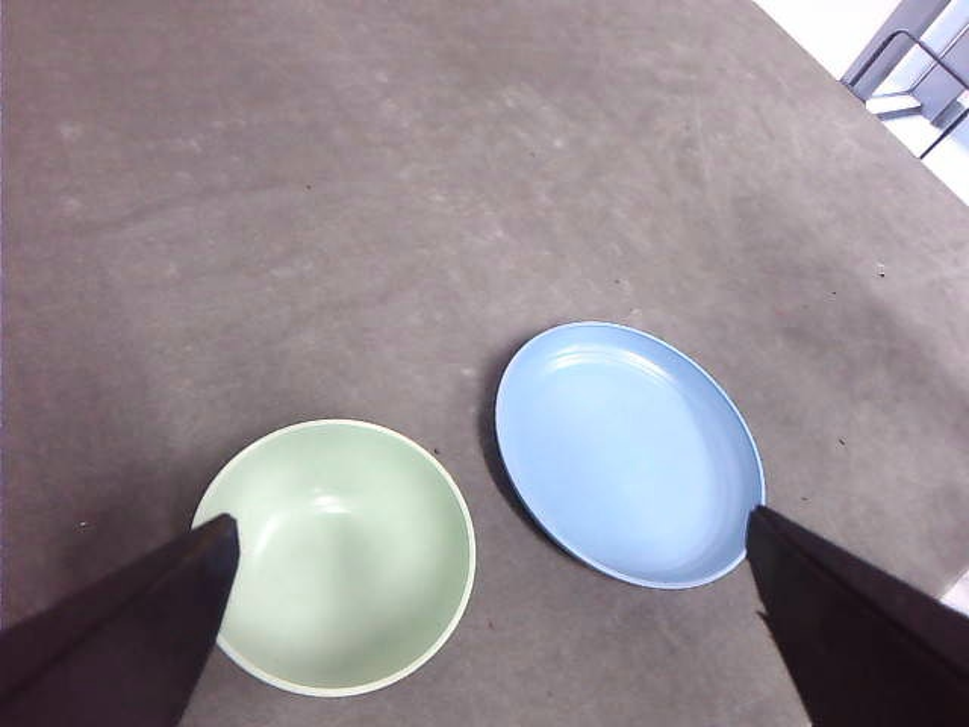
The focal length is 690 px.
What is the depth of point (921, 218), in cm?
82.7
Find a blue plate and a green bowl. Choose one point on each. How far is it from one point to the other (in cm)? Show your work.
Blue plate: pixel (630, 453), depth ~ 48.4 cm
Green bowl: pixel (355, 576), depth ~ 37.8 cm
Gap in the image plane ~ 18.0 cm
Depth gap = 48.4 - 37.8 = 10.6 cm
Distance = sqrt(gap in the image plane**2 + depth gap**2) = sqrt(18.0**2 + 10.6**2) = 20.9 cm
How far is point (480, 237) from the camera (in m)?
0.57
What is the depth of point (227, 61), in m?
0.59
